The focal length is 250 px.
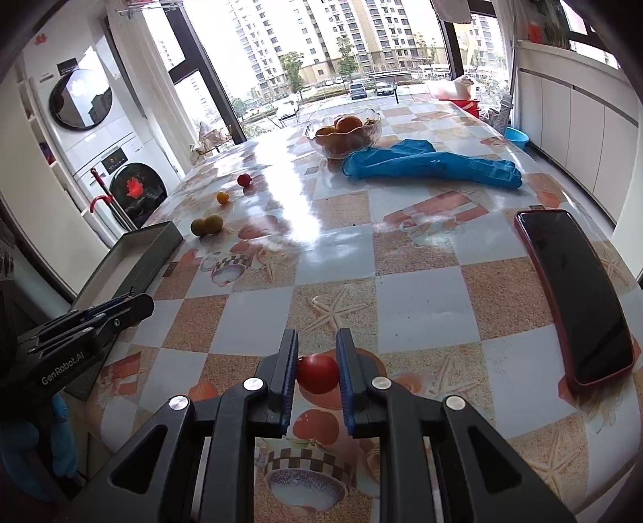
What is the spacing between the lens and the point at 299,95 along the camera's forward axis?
2.84 m

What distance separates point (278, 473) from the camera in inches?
4.08

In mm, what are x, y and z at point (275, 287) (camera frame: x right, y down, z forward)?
(-33, 10, 208)

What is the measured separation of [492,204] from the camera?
191 millimetres

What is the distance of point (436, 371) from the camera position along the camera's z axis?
122 mm

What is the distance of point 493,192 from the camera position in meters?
0.20

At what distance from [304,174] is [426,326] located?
28.6cm

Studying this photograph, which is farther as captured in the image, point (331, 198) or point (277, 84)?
point (277, 84)

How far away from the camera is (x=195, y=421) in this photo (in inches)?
2.47

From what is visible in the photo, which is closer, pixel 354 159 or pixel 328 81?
pixel 354 159

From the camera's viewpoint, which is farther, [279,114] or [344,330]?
[279,114]

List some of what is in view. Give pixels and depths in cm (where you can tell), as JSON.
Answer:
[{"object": "phone", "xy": [575, 293]}, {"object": "smaller stemless tomato", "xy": [318, 373], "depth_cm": 10.1}]

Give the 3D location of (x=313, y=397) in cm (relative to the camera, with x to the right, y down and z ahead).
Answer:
(-0.1, 7.3, 13.4)

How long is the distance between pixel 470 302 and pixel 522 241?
85 mm

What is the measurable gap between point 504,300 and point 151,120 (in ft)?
7.52

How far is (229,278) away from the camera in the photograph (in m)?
0.24

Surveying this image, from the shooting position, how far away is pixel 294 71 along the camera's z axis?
8.408 ft

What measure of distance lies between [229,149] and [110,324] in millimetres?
704
